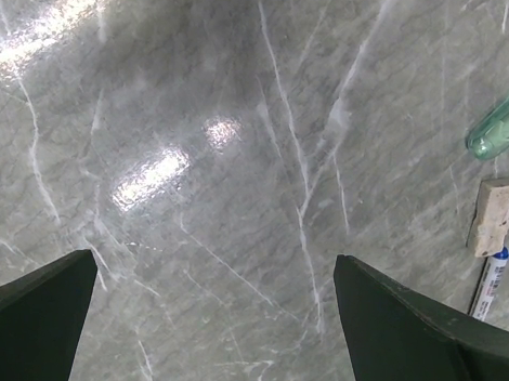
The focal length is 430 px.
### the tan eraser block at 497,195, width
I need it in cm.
Roughly 2.2 cm.

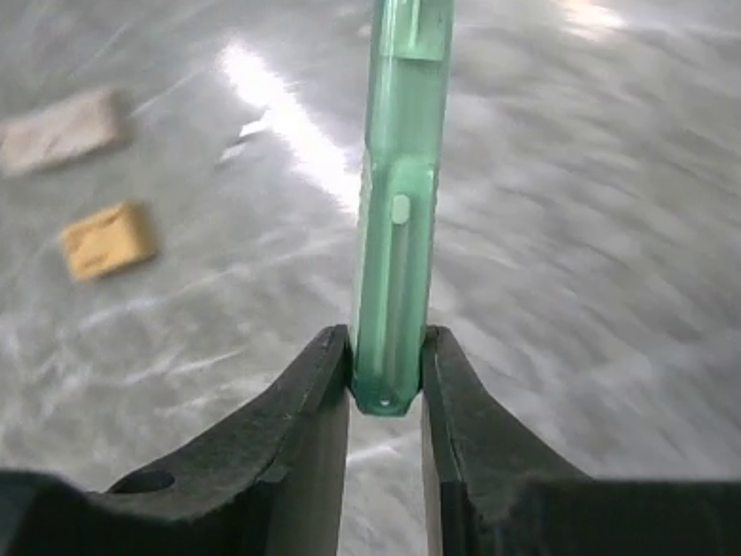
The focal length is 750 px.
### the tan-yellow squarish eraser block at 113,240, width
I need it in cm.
Roughly 2.3 cm.

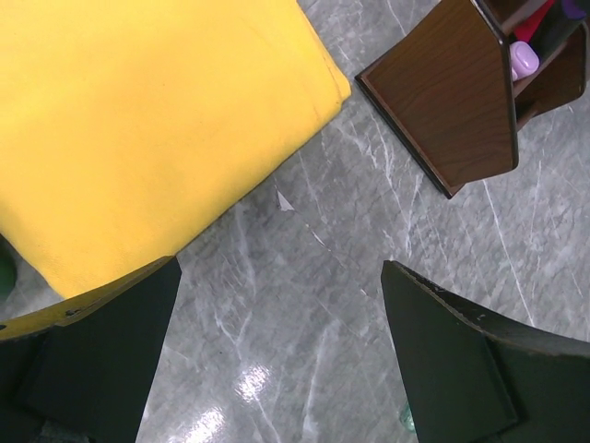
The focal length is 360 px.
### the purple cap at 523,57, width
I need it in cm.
Roughly 1.8 cm.

